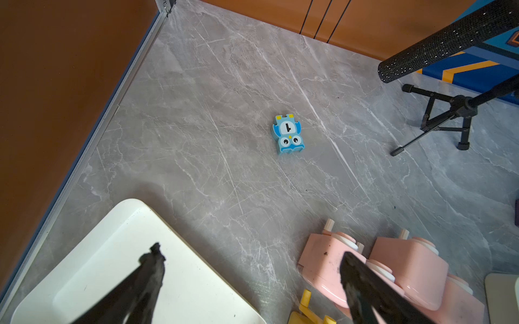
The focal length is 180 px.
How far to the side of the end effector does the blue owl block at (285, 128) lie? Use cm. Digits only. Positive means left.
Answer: -5.8
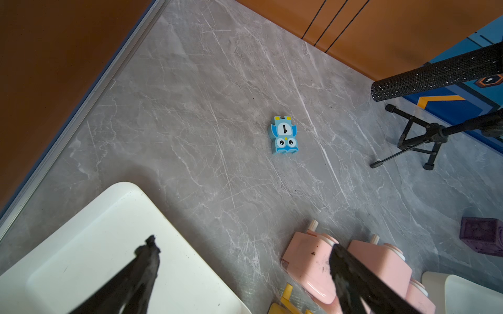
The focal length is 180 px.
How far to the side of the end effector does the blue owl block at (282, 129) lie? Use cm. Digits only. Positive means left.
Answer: -6.9
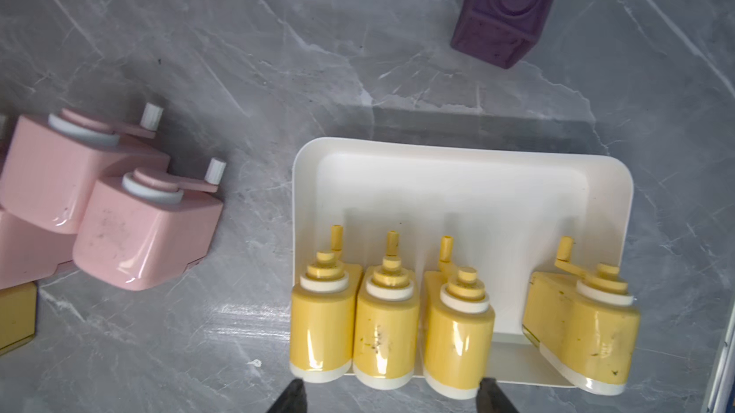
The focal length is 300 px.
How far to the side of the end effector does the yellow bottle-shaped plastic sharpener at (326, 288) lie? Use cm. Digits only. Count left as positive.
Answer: 4.7
